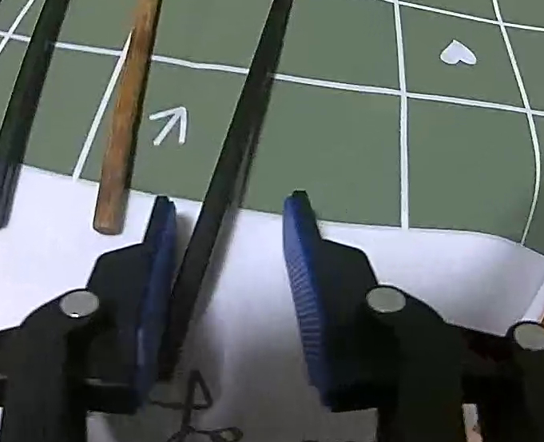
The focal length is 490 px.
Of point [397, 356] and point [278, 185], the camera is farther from point [278, 185].
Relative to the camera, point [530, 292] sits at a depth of 0.142 m.
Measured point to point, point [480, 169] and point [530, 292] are 0.044 m apart.
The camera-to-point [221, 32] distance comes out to 0.164 m.
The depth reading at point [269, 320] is 0.122 m.
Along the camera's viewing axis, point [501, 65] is 0.168 m out.
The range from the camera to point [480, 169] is 0.147 m.
